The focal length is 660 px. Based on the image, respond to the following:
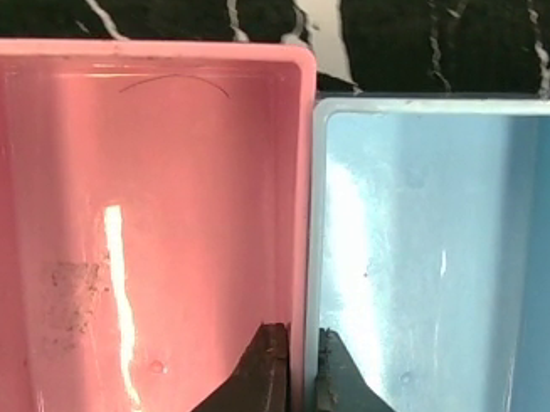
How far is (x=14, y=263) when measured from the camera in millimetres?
168

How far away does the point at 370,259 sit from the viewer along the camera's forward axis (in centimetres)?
17.9

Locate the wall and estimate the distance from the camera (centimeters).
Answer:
(310,217), 10.1 centimeters

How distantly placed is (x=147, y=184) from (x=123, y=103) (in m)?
0.020

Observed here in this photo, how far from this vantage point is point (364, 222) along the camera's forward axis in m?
0.176

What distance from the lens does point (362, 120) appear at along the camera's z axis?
0.169 metres

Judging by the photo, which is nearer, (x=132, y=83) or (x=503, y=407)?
(x=132, y=83)

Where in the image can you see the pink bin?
[63, 234]

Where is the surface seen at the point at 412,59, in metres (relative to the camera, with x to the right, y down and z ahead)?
(0.037, -0.039, 0.178)

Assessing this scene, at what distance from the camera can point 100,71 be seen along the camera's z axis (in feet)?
0.529

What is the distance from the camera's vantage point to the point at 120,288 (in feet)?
0.572

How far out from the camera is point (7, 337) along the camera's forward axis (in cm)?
16.4

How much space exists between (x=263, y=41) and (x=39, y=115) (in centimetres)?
5.9

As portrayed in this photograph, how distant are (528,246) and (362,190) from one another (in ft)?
0.163

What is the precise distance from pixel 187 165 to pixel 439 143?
0.215ft

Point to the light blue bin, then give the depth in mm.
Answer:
(532, 269), 176 mm

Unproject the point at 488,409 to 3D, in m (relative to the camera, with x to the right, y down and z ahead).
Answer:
(0.065, 0.062, 0.191)

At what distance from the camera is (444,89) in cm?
18.0

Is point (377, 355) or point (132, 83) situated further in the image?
point (377, 355)
